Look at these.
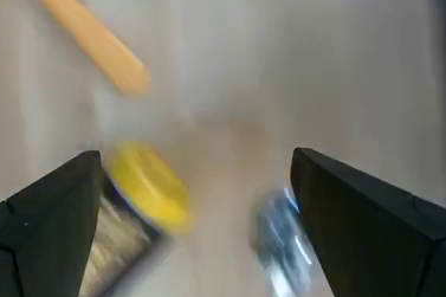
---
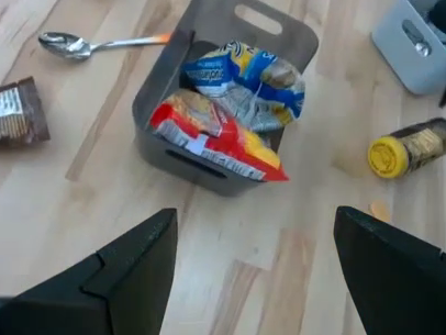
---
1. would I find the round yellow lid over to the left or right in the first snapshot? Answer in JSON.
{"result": "left"}
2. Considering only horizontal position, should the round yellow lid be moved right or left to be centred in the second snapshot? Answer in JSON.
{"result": "left"}
